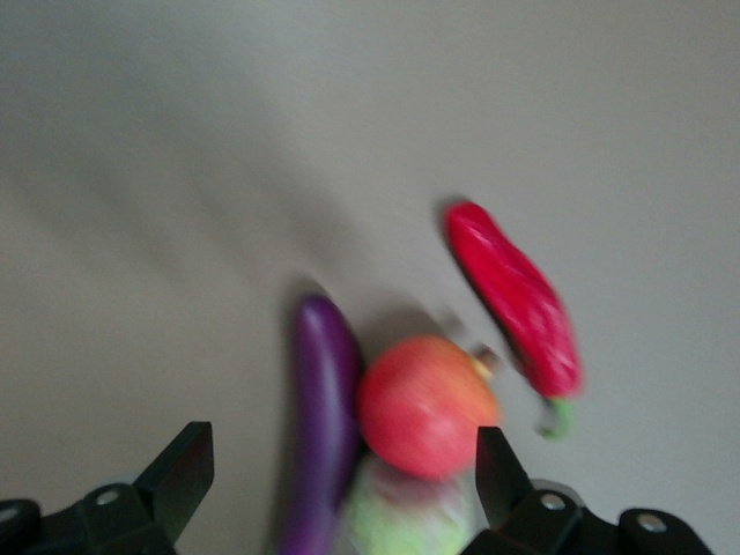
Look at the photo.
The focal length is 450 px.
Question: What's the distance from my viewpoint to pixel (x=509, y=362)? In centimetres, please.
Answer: Roughly 29.5 cm.

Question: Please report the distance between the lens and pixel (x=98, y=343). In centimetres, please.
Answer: I'd estimate 26.8 cm.

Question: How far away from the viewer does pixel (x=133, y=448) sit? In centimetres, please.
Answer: Approximately 28.5 cm.

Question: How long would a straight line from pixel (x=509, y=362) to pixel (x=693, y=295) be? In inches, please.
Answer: I'd say 5.1 in.

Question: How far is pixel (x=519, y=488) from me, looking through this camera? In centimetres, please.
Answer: I'd estimate 11.4 cm.

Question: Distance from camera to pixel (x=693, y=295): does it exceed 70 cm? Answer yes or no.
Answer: No

